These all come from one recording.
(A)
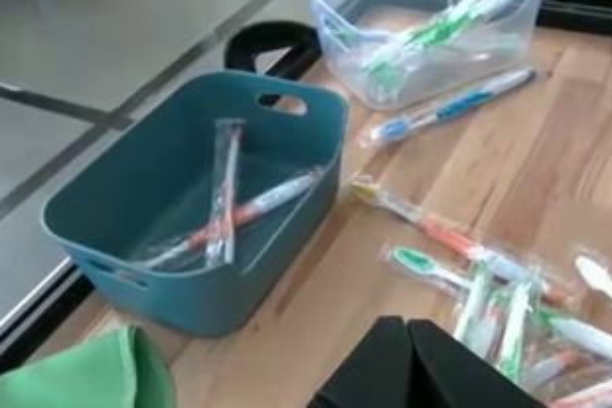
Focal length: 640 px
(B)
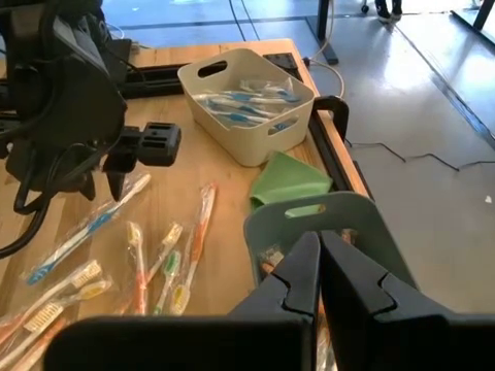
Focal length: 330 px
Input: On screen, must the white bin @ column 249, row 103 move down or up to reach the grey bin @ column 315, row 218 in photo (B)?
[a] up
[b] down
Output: [b] down
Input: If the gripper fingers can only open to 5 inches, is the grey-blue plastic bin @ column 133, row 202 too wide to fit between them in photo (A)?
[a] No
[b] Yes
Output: [b] Yes
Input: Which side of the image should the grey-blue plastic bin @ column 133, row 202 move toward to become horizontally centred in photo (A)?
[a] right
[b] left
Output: [a] right
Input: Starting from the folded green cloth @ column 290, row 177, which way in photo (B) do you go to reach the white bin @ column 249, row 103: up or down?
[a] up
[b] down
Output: [a] up
